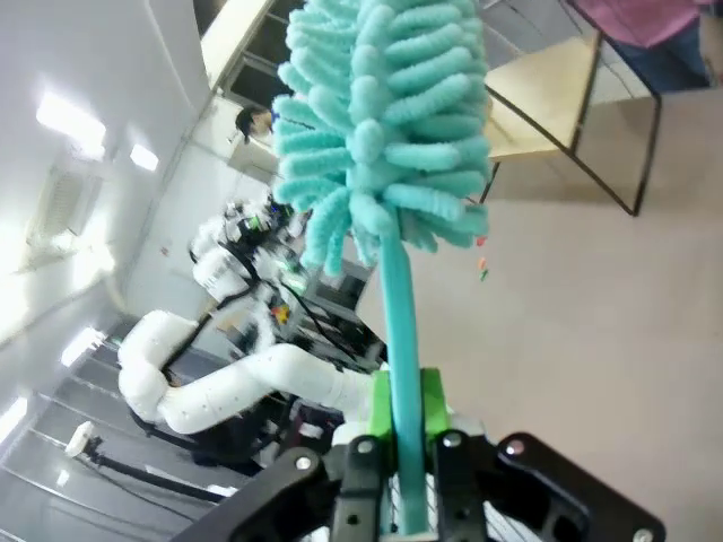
[request] From the camera's viewpoint, is pixel (x=355, y=133) closer in than pixel (x=271, y=23)?
[reply] Yes.
[request] So how much further back is pixel (x=111, y=294) than pixel (x=491, y=435), then? [meters]
[reply] Subtracting the depth of pixel (x=491, y=435) from that of pixel (x=111, y=294) gives 4.30 metres.
[request] Would pixel (x=241, y=155) be more than 3.4 metres from the camera in this shot?
[reply] Yes.
[request] Compare the depth of pixel (x=567, y=148) and pixel (x=216, y=70). Which is farther?
[reply] Between pixel (x=567, y=148) and pixel (x=216, y=70), the more distant from the lens is pixel (x=216, y=70).
[request] Give an estimate of the distance between pixel (x=241, y=155) and pixel (x=567, y=148). [meters]
[reply] Pixel (x=241, y=155) and pixel (x=567, y=148) sit about 5.67 metres from each other.
